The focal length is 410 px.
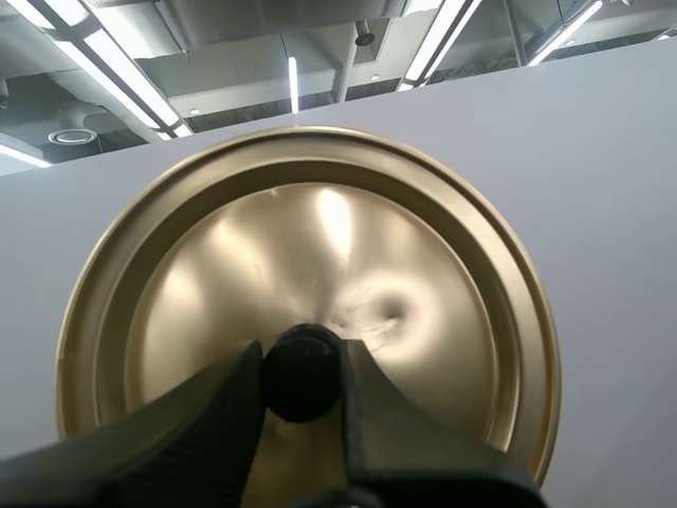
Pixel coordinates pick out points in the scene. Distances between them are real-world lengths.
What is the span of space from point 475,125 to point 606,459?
1.347 feet

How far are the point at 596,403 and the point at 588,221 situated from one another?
210mm

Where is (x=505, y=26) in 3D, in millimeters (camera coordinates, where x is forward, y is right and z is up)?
(3363, 1312, 1867)

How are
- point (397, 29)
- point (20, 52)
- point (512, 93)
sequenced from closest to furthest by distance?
point (512, 93), point (20, 52), point (397, 29)

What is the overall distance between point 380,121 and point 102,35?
2.113m

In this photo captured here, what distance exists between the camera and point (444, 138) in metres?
0.438

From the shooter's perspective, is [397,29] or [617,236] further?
[397,29]

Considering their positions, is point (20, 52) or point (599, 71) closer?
point (599, 71)

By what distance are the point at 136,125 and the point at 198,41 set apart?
1.325 metres

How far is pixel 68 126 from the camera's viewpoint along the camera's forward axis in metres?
3.212

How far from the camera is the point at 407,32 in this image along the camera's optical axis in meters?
2.955

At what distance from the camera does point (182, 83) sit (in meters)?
3.056

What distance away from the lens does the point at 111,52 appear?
2063mm

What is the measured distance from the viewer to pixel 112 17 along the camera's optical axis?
6.569ft

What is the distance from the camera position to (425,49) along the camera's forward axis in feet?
9.099

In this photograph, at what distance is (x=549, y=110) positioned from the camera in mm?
454

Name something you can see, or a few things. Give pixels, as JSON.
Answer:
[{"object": "lid", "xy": [317, 245]}]

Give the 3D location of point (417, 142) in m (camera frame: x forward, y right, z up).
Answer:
(0.430, 0.074, 0.116)
